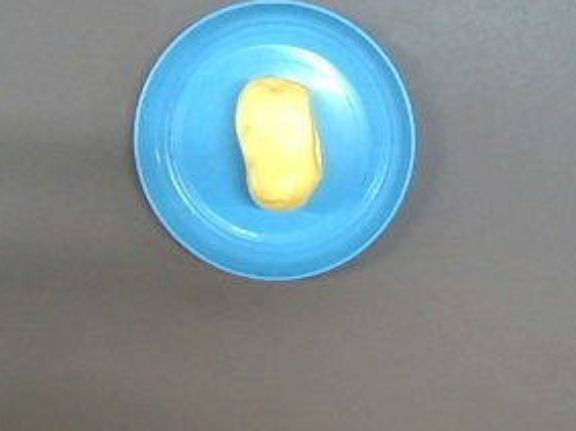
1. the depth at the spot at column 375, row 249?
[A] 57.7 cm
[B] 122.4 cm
A
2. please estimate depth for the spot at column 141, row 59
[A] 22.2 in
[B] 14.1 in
A
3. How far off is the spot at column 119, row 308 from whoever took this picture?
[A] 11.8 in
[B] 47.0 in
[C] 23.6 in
C
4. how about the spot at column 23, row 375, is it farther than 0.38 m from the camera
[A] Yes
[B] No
A
